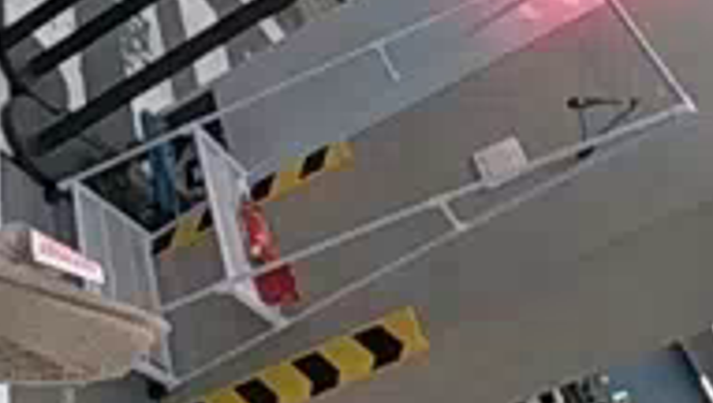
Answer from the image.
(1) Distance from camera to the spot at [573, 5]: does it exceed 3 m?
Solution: no
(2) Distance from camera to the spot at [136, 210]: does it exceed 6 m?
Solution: no
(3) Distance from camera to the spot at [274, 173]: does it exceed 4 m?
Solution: no
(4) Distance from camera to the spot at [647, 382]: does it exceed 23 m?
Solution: no
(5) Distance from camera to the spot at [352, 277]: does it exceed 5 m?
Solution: no
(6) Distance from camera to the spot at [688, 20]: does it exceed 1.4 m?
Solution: yes
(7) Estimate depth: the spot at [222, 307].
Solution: 2.4 m
